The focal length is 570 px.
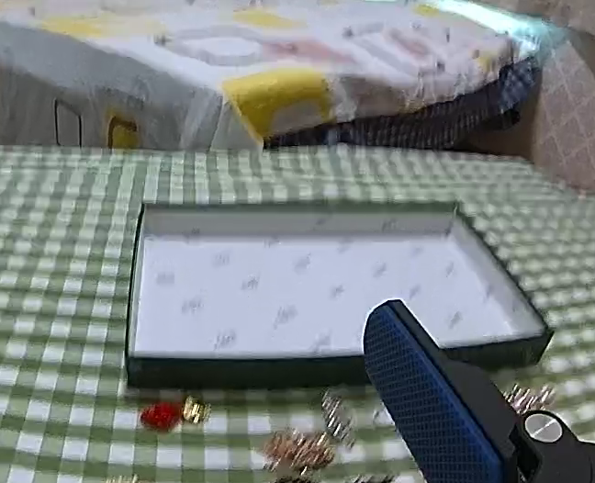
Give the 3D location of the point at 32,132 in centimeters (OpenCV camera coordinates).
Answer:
(-56.3, -22.9, 110.2)

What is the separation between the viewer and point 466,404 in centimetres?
9.2

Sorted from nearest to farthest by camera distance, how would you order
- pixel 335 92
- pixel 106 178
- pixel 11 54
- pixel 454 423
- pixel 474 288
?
pixel 454 423 → pixel 474 288 → pixel 106 178 → pixel 335 92 → pixel 11 54

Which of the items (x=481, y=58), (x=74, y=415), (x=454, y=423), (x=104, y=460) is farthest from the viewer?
(x=481, y=58)

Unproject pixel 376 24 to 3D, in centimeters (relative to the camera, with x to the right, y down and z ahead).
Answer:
(23.0, -55.7, 142.5)

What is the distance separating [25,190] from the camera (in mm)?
572

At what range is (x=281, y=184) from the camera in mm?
652

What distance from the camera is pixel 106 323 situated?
1.371 feet

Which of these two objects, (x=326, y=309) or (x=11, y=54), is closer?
(x=326, y=309)

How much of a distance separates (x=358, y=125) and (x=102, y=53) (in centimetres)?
47.0

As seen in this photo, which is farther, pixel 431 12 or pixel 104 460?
pixel 431 12

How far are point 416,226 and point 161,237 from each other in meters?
0.27

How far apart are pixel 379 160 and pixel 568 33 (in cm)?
131.0

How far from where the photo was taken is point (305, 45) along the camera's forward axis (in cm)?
106.6

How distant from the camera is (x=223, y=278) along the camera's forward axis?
0.49m

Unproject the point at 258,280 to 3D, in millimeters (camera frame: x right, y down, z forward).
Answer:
(-33, 34, 494)

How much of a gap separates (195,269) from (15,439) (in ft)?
0.75

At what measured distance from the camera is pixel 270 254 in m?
0.53

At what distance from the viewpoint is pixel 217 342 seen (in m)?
0.42

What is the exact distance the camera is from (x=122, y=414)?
346mm

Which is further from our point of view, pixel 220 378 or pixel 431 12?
pixel 431 12

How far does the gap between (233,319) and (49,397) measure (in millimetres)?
157

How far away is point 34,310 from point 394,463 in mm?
293
